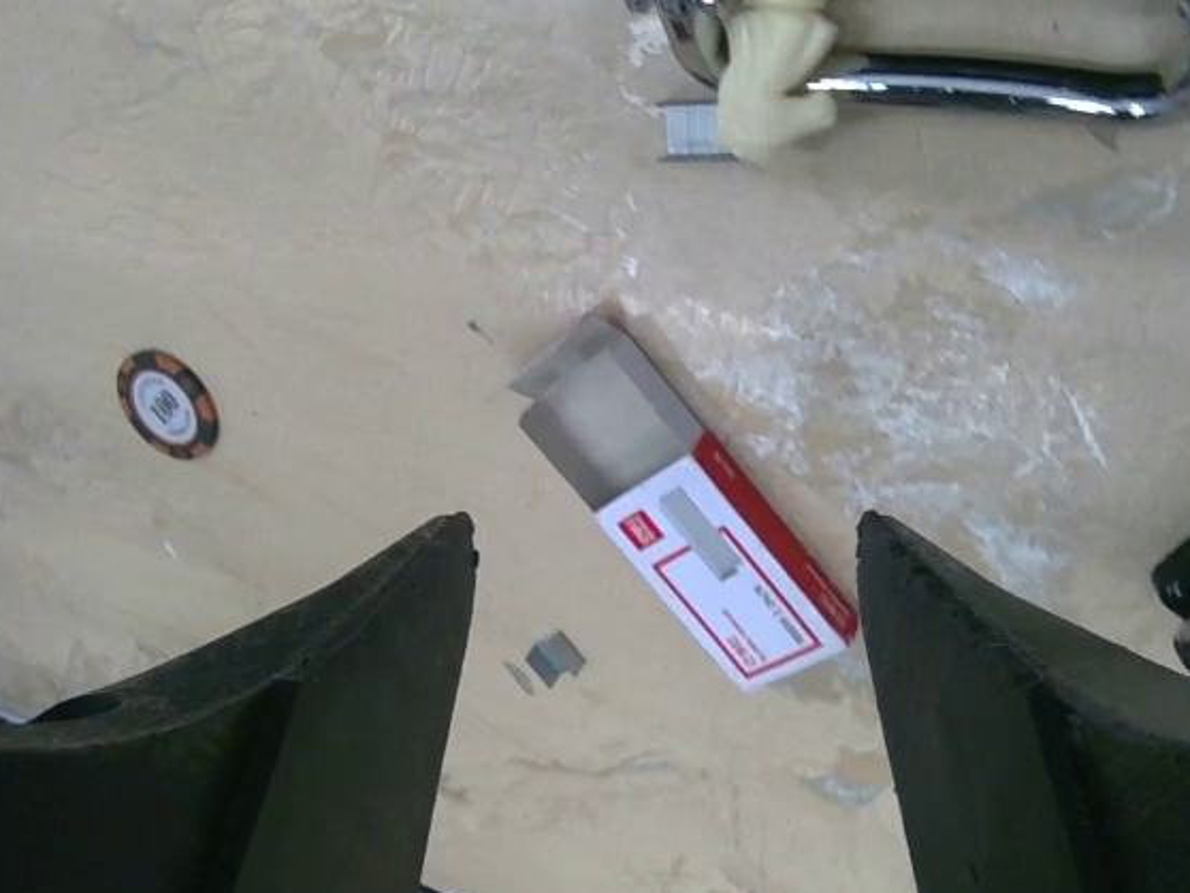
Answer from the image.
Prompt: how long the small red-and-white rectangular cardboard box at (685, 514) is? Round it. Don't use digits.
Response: Four inches

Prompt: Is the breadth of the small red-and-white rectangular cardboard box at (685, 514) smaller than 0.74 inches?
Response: Nope

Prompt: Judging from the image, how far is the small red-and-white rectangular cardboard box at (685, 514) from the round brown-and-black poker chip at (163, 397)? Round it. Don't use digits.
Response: Seven inches

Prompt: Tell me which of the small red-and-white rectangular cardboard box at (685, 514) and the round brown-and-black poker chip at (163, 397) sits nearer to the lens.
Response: The small red-and-white rectangular cardboard box

